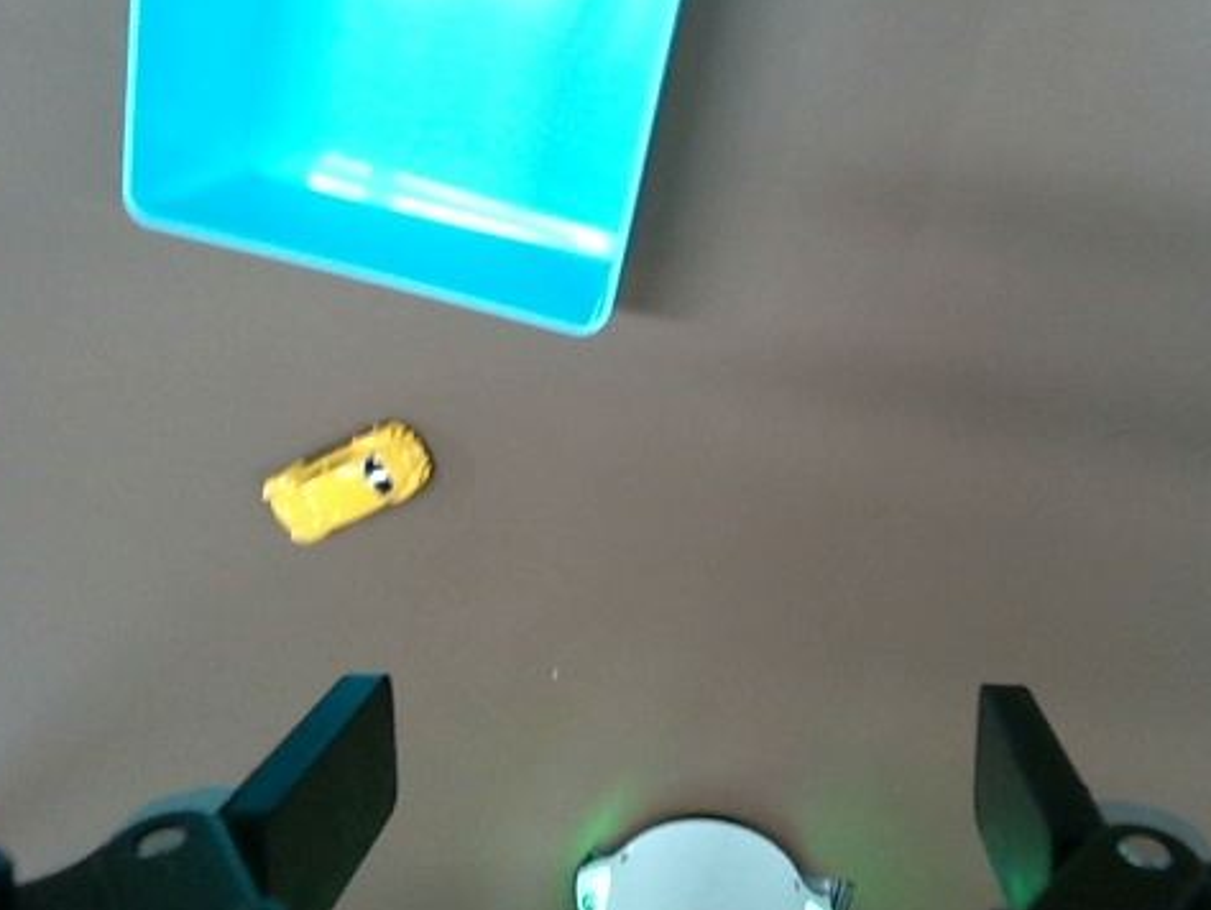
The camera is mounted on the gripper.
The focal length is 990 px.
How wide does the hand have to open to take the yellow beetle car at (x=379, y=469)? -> about 4.5 centimeters
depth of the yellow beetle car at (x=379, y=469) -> about 59.4 centimeters
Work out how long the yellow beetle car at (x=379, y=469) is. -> about 10.7 centimeters
